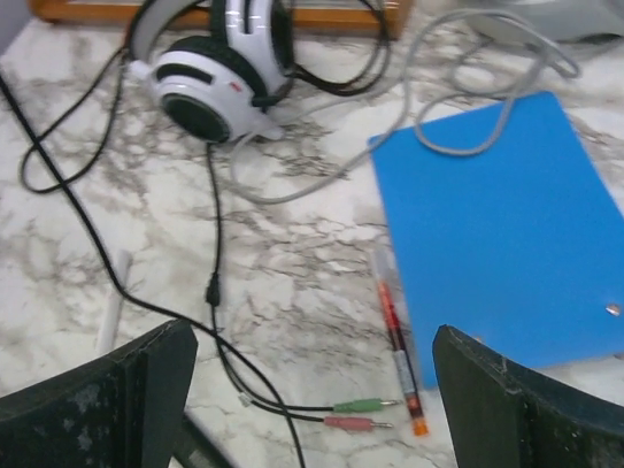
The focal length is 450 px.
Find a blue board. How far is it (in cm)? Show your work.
Location: (516, 219)
Opposite edges: (397, 263), (621, 214)
Size in pixels = √((621 - 397)² + (263 - 214)²) = 229 px
Physical size ≈ 16.0 cm
Depth = focal length × physical size / size in pixels = 450 × 16.0 / 229 = 31.4 cm
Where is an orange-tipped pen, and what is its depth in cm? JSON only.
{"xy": [395, 334], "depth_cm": 32.7}
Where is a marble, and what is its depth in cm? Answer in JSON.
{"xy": [315, 334], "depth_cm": 35.0}
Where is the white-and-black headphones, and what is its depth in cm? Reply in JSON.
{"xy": [217, 81], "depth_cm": 36.4}
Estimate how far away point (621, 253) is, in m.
0.300
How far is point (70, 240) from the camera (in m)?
0.449
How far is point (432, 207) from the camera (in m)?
0.356
